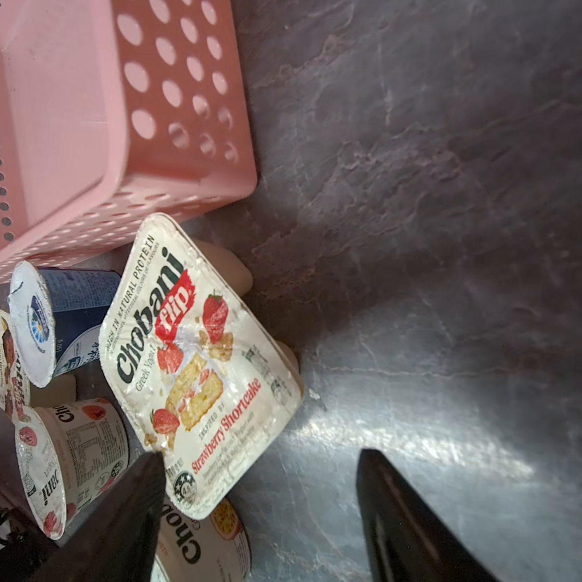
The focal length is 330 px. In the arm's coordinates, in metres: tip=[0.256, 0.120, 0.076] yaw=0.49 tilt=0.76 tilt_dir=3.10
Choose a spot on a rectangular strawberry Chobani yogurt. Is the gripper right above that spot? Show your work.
Rectangular strawberry Chobani yogurt: at (199, 372)
Where the gripper would land: (351, 394)
Offset right in the image ~ -0.052 m
Offset up in the image ~ 0.009 m
Image right, in the arm's axes = (cos(yaw), sin(yaw)) = (cos(0.49), sin(0.49)) = (0.882, 0.471)
Image up, in the arm's axes = (-sin(yaw), cos(yaw)) = (-0.471, 0.882)
Move = offset right * image right + offset up * image up = -0.052 * (0.882, 0.471) + 0.009 * (-0.471, 0.882) = (-0.050, -0.017) m
Goal = tip + move = (0.256, 0.120) + (-0.050, -0.017) = (0.206, 0.103) m
Length of the move = sqrt((-0.050)**2 + (-0.017)**2) = 0.053 m
Lined up (within 0.02 m)? 0.053 >= 0.02, so no
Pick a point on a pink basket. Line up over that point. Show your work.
Pink basket: at (92, 100)
Where the gripper would land: (351, 394)
Offset right in the image ~ -0.209 m
Offset up in the image ~ 0.166 m
Image right, in the arm's axes = (cos(yaw), sin(yaw)) = (cos(0.49), sin(0.49)) = (0.882, 0.471)
Image up, in the arm's axes = (-sin(yaw), cos(yaw)) = (-0.471, 0.882)
Move = offset right * image right + offset up * image up = -0.209 * (0.882, 0.471) + 0.166 * (-0.471, 0.882) = (-0.263, 0.048) m
Goal = tip + move = (0.256, 0.120) + (-0.263, 0.048) = (-0.007, 0.168) m
Length of the move = sqrt((-0.263)**2 + 0.048**2) = 0.267 m
Already lined up (within 0.02 m)? 0.267 >= 0.02, so no
